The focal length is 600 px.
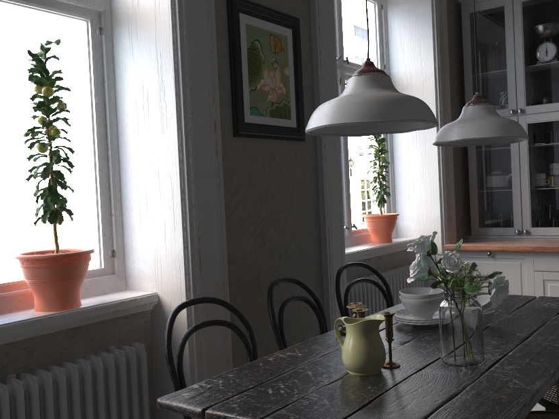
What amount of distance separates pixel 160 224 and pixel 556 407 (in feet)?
5.51

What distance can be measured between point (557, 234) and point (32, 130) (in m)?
3.58

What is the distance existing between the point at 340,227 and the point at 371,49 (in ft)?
29.8

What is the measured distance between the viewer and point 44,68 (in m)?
2.21

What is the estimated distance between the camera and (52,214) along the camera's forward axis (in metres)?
2.23

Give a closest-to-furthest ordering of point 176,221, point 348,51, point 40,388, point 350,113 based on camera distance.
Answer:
point 350,113, point 40,388, point 176,221, point 348,51

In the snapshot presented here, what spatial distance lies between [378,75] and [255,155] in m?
1.16

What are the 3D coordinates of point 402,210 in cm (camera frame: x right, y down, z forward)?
(94, 1, 454)

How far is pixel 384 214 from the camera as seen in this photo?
408 centimetres

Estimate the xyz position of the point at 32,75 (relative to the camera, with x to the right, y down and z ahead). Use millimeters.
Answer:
(-891, -486, 2229)

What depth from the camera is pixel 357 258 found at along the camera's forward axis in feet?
12.4

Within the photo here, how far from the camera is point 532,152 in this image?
171 inches

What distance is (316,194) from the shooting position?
10.2ft

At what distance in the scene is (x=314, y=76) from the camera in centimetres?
311

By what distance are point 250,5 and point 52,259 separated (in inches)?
54.9

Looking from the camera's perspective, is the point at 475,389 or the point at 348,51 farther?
the point at 348,51

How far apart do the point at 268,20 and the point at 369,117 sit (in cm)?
147

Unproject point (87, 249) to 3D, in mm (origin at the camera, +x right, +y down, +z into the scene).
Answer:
(-719, 151, 2314)

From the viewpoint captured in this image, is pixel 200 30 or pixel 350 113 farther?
pixel 200 30

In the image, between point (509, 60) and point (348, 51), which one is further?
point (348, 51)

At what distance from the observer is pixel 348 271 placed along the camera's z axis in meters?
3.75

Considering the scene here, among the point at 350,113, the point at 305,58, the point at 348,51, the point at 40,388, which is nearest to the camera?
the point at 350,113

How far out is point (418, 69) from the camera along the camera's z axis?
14.4 feet
